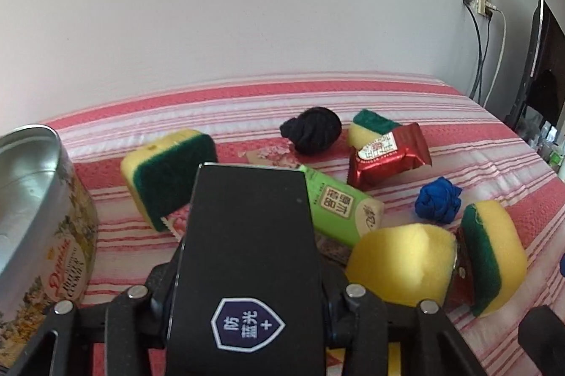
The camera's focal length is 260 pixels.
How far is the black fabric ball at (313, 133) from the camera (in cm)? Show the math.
Physical size ~ 3.7 cm
Edge pixels: (302, 112), (323, 151)
Size in the image = sqrt((323 - 302)**2 + (151 - 112)**2) = 44 px
Depth = focal length * physical size / size in the image = 260 * 3.7 / 44 = 21.9 cm
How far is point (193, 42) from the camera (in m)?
0.356
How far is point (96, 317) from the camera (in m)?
0.064
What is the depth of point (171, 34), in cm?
33.8
